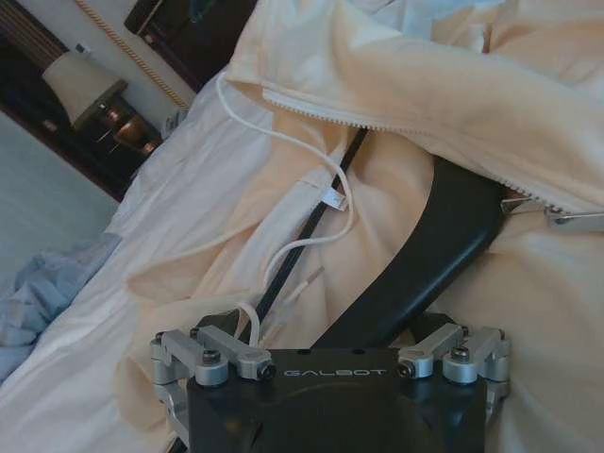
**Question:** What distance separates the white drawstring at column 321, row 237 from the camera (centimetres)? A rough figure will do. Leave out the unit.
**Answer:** 28

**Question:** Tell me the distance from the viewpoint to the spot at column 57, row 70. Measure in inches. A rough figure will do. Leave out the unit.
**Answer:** 84

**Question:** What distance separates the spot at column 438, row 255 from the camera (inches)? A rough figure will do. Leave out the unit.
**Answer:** 8

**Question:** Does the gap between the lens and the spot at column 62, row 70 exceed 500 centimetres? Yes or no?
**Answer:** no

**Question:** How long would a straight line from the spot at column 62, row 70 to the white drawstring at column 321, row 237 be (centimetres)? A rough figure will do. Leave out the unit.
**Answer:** 250

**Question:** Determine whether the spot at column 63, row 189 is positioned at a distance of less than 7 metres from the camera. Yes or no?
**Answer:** yes

